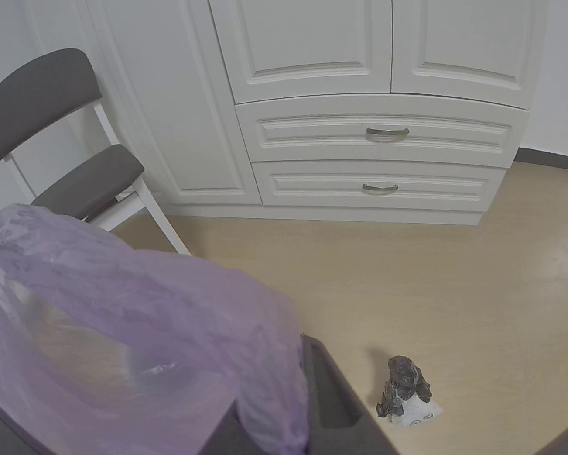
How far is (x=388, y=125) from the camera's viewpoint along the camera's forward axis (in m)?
0.50

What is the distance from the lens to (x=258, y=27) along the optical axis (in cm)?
40.3

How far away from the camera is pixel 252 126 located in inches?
23.36

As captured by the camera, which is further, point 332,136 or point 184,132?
point 184,132

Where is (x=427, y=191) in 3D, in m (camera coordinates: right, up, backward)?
(0.442, 0.110, -0.618)

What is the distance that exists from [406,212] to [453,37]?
1.739 feet

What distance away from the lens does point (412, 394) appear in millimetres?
308

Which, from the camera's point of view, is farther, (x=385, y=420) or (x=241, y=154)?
(x=241, y=154)

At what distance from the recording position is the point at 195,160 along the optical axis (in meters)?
0.72

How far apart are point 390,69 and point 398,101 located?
0.252 feet

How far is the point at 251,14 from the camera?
0.38 meters

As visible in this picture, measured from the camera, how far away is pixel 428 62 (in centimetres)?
37.7

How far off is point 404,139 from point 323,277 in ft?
1.47

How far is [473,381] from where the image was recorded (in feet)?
1.20

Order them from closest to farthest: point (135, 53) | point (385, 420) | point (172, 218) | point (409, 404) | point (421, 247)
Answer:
point (409, 404), point (385, 420), point (135, 53), point (421, 247), point (172, 218)

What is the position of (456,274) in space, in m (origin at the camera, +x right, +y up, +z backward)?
(0.522, -0.143, -0.573)

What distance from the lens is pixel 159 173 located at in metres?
0.80

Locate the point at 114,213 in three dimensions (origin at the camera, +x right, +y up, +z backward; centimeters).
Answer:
(-36.5, 2.9, -41.8)

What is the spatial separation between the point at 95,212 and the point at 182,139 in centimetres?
37.6

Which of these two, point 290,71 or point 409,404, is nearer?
point 409,404

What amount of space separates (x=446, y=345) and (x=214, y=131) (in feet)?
2.83

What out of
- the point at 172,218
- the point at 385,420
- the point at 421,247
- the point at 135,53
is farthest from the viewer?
the point at 172,218

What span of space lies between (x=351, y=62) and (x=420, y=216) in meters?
0.54
